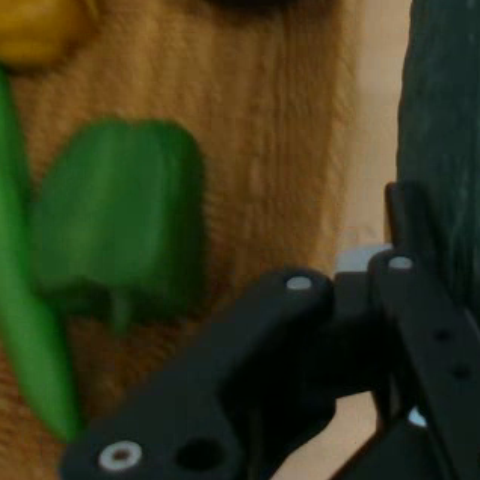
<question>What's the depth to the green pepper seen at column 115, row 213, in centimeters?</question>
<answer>about 35.3 cm</answer>
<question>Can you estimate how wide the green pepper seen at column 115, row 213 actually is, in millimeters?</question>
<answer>about 69 mm</answer>
